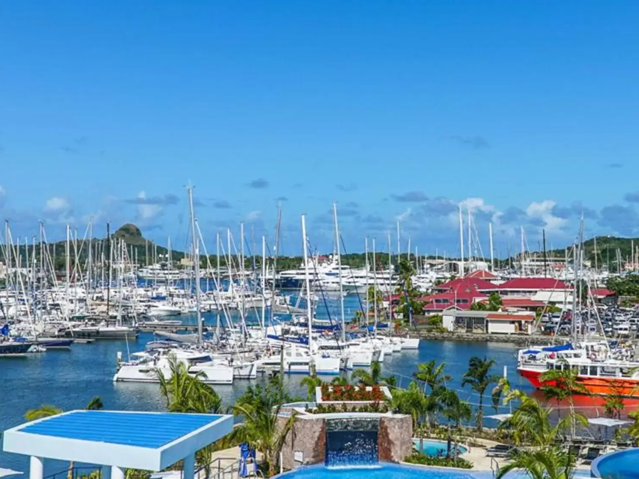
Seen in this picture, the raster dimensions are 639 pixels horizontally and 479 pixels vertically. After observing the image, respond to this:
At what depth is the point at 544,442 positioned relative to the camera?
82.8 ft

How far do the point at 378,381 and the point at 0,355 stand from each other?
47485mm

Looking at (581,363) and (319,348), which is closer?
(581,363)

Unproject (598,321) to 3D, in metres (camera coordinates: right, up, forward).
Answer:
(21.66, -6.39, 69.61)

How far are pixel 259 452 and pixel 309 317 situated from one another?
35725 millimetres

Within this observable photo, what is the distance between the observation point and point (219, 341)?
70739 mm

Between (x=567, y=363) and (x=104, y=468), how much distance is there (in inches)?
1175

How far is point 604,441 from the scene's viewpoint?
31.8 meters

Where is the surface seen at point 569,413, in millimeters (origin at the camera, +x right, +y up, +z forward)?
(10102, -7060, 36230)

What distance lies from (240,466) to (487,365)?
44.8 ft

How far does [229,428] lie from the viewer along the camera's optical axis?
20.5m

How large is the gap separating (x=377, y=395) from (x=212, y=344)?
131 ft

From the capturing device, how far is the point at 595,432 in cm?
3540

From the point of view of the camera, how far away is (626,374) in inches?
1966

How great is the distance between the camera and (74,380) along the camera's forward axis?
208 ft

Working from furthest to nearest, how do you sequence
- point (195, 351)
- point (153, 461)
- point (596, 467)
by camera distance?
point (195, 351) > point (596, 467) > point (153, 461)

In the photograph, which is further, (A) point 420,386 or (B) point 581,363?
(B) point 581,363

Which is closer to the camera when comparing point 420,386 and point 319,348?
point 420,386

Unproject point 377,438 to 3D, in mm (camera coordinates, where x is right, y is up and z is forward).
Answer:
(1851, -6335, 29088)

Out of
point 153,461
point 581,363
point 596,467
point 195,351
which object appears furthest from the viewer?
point 195,351

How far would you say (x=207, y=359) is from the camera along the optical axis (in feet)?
214

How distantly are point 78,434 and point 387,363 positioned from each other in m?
53.6

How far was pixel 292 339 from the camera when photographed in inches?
2949
